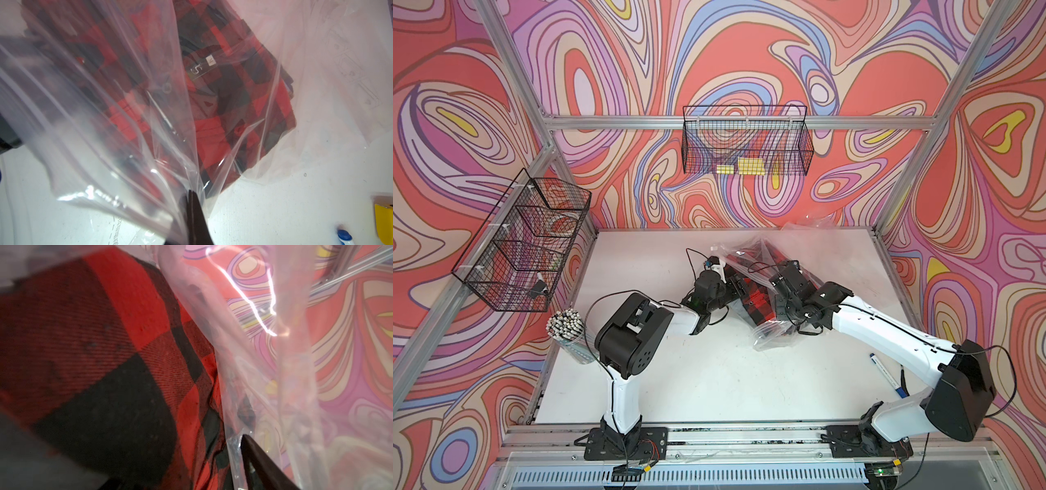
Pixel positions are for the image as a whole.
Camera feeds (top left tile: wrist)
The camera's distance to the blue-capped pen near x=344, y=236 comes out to 230 millimeters.
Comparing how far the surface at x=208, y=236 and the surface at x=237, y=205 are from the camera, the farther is the surface at x=237, y=205.
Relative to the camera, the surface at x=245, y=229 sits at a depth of 233 millimeters.
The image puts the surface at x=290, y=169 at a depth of 249 millimeters.
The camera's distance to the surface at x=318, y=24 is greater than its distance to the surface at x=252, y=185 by 48 millimeters.
